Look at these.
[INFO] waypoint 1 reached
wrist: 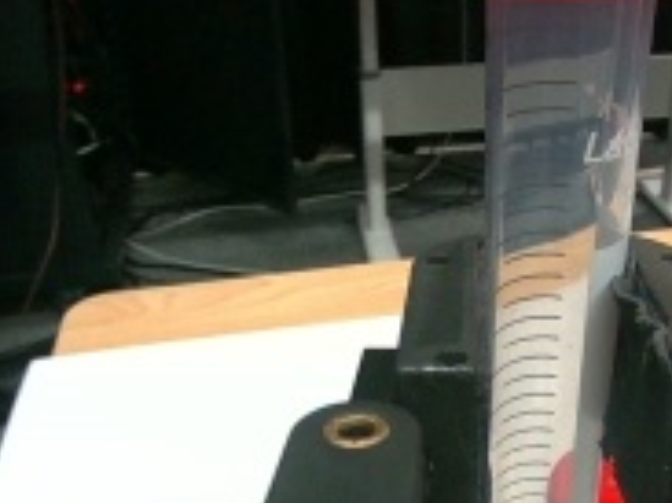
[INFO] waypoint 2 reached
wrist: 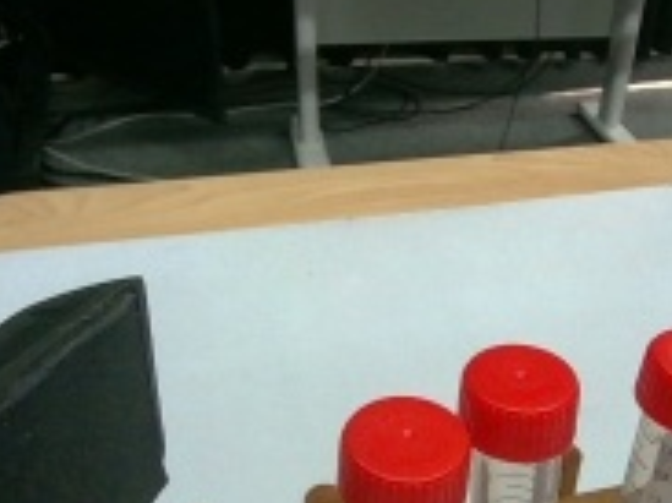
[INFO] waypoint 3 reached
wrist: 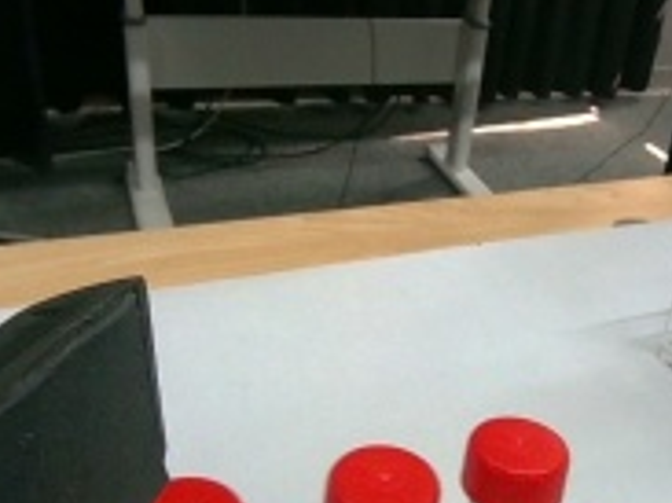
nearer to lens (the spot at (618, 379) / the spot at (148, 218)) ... the spot at (618, 379)
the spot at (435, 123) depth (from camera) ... 2.34 metres
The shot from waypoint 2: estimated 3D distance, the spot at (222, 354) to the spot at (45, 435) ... 0.28 metres
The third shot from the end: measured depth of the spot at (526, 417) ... 0.09 metres
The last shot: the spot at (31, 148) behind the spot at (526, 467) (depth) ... 1.51 metres
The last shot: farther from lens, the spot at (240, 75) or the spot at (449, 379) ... the spot at (240, 75)
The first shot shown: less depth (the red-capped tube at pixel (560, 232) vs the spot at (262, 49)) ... the red-capped tube at pixel (560, 232)
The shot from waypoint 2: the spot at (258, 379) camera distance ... 0.33 metres
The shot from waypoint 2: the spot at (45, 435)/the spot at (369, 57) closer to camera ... the spot at (45, 435)
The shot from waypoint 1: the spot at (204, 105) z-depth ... 1.83 metres
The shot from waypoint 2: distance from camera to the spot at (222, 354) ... 0.34 metres
